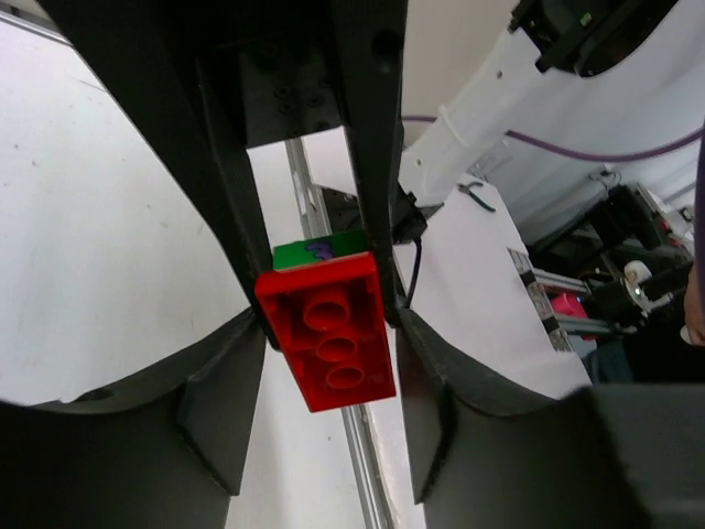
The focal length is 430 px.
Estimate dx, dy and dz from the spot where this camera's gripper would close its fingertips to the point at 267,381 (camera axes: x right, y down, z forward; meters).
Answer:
(-0.071, 0.096, 0.280)

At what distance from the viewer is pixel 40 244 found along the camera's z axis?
0.368m

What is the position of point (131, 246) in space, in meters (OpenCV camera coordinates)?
(-0.207, -0.022, 0.418)

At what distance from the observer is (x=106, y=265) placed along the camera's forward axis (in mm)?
393

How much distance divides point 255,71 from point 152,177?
1.298 ft

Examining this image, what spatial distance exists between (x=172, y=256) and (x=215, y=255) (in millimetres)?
48

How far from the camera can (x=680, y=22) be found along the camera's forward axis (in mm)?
880

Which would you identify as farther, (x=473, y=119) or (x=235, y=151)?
(x=473, y=119)

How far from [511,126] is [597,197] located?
2102mm

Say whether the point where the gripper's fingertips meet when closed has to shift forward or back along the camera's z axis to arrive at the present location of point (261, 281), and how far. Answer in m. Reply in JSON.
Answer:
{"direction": "back", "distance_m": 0.033}

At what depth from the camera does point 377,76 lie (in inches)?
3.99

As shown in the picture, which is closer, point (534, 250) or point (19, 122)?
point (19, 122)

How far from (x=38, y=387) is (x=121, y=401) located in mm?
318

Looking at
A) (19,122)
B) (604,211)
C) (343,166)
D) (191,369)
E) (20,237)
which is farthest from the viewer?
(604,211)

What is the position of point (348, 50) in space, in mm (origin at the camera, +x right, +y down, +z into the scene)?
(1, -49, 97)

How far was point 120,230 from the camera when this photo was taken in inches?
16.55

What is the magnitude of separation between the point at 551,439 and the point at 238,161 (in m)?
0.121

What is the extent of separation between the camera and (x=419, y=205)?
1.669ft

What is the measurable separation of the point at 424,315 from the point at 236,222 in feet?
1.797

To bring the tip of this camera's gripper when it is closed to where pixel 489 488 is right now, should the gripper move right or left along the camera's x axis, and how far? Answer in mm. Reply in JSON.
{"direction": "right", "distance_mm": 25}

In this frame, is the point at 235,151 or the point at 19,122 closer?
the point at 235,151

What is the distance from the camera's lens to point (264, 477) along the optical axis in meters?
0.379

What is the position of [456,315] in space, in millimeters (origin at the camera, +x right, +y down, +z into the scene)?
(179, 75, 690)

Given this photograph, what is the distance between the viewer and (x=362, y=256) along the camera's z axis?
4.55 inches

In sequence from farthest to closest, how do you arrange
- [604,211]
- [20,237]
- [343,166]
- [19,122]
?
[604,211] → [343,166] → [19,122] → [20,237]

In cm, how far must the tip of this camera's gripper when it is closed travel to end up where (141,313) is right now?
30.0

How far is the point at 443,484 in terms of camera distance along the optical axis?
7.5 centimetres
